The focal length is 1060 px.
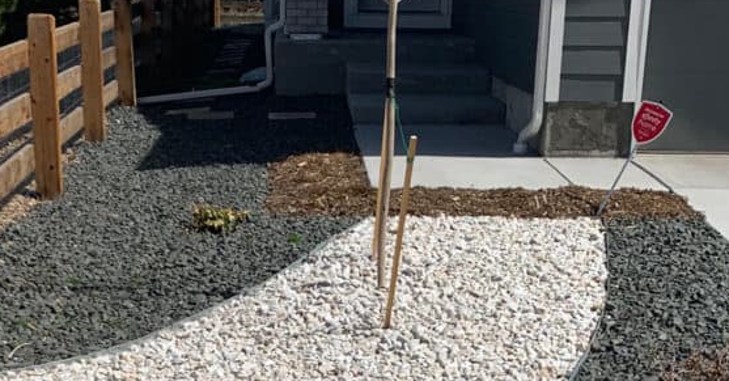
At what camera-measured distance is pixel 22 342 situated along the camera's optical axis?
439cm

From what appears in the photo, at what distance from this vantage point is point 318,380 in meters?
4.03

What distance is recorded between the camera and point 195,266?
17.6 ft

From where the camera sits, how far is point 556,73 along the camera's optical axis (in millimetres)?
7915

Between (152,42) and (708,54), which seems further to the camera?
(152,42)

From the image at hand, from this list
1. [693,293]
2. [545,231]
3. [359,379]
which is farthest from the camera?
[545,231]

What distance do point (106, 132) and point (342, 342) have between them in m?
5.18

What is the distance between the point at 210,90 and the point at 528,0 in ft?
13.3

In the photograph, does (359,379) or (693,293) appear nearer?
(359,379)

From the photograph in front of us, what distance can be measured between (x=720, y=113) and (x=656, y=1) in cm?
100

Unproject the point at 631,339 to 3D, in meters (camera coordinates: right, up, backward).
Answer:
(1.10, -0.62, -4.40)

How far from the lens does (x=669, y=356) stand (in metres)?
4.21

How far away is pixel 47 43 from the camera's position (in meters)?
6.55

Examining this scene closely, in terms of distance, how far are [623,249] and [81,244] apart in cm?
291

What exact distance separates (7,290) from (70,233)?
38.3 inches

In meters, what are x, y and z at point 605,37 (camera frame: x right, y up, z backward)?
(1.74, 1.11, -7.87)

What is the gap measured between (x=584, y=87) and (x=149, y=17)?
5.48m

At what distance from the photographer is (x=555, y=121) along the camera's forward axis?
26.4 ft

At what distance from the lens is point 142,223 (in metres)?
6.22

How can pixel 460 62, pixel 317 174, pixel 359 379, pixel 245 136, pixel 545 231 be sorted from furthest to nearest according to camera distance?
pixel 460 62 > pixel 245 136 > pixel 317 174 > pixel 545 231 > pixel 359 379

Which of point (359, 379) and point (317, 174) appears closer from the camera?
point (359, 379)

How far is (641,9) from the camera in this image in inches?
306

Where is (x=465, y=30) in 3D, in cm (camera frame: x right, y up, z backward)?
(103, 164, -1112)
